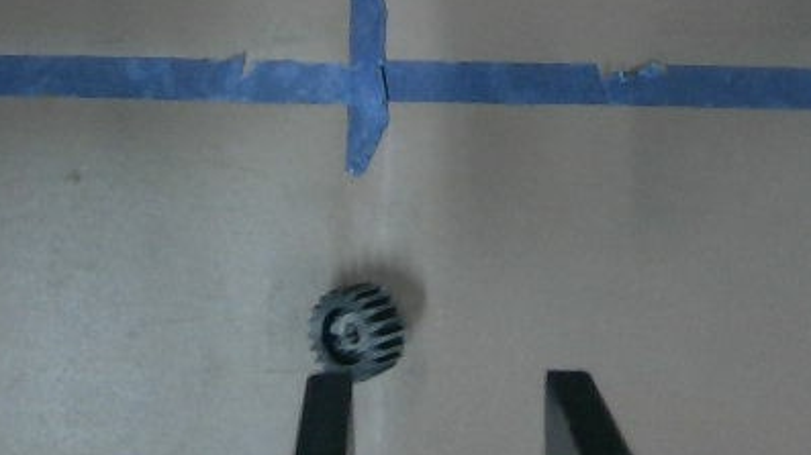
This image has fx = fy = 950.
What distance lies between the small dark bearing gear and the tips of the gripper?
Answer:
approx. 72 millimetres
